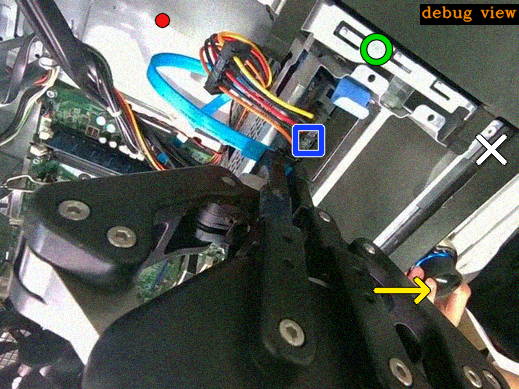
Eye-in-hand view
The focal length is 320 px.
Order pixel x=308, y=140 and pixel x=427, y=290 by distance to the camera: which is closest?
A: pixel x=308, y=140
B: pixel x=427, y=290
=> A: pixel x=308, y=140
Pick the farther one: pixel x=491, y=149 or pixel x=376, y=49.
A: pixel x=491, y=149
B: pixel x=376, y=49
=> A: pixel x=491, y=149
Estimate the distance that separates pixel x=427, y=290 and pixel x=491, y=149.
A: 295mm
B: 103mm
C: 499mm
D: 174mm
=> A: 295mm
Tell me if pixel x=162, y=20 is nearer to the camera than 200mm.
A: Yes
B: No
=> B: No
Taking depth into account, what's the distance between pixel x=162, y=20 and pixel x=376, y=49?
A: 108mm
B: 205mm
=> B: 205mm
